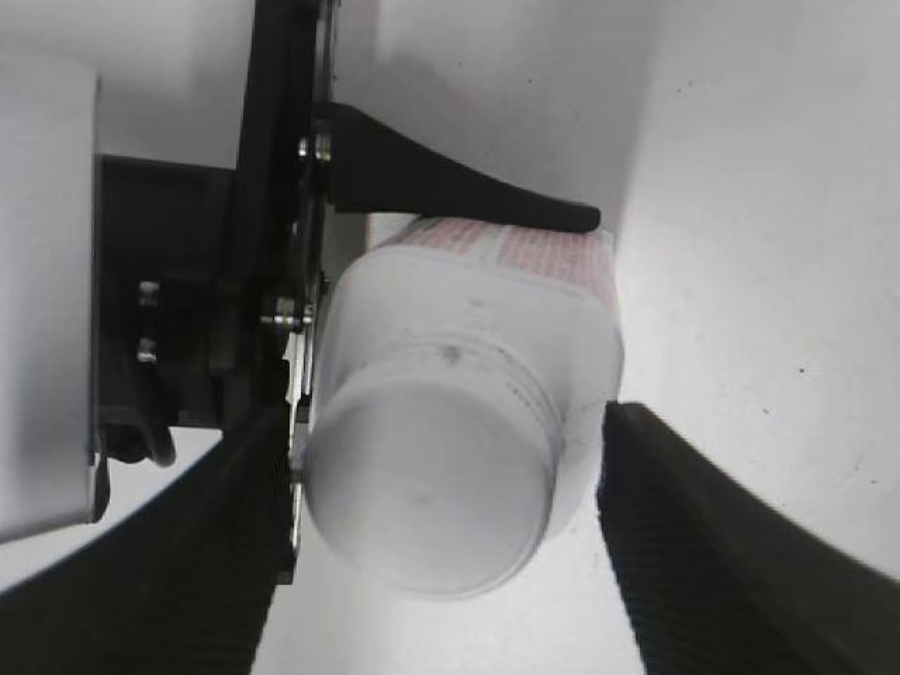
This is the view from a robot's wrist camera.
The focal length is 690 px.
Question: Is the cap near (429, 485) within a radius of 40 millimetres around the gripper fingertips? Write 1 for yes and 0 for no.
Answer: 1

